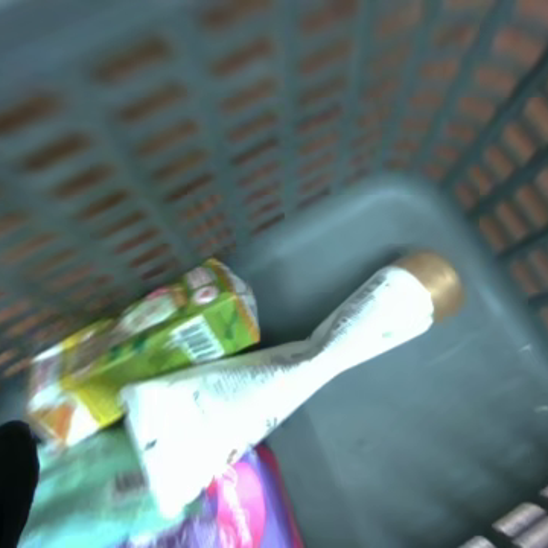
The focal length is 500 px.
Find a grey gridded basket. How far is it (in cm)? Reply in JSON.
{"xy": [60, 145], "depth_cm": 16.2}
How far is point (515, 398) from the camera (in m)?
0.33
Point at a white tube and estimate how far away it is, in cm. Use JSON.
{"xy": [204, 411], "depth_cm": 26.5}
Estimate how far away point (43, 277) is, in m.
0.23
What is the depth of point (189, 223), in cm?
25.9
